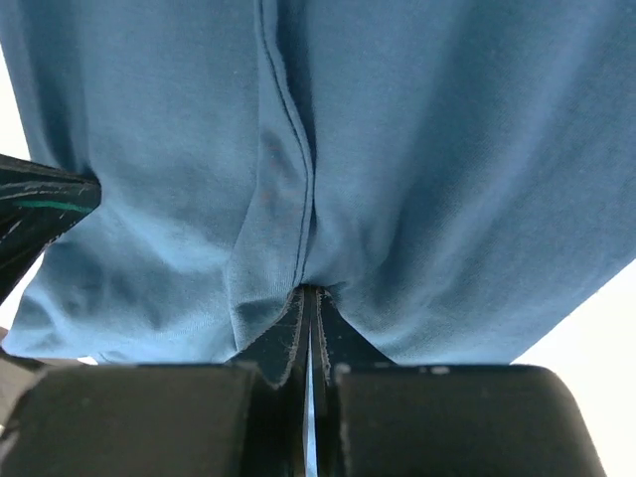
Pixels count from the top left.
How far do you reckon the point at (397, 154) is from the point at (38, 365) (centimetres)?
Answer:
Somewhere around 29.0 cm.
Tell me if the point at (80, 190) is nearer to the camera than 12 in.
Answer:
yes
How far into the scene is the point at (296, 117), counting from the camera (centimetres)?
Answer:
The depth is 11.1 cm.
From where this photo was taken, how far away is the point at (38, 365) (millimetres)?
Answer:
About 268 mm from the camera.
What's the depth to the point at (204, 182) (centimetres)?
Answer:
About 13.6 cm from the camera.
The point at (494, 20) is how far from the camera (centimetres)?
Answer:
I'd say 8.9 cm.
